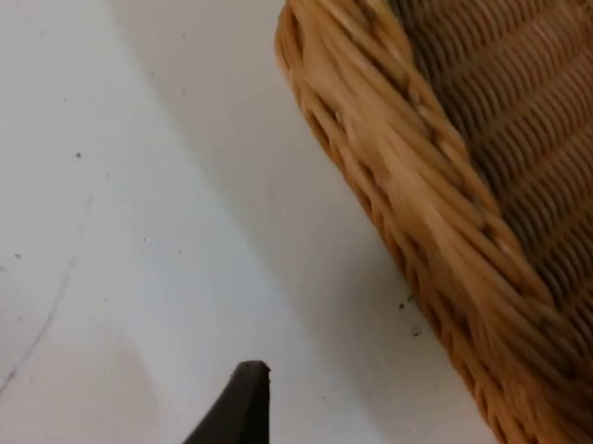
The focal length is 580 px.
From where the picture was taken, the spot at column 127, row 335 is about 6.1 in away.
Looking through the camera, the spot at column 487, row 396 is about 7.5 in away.
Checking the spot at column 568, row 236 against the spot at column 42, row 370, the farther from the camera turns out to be the spot at column 568, row 236.
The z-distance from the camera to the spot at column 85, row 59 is 6.5 in.
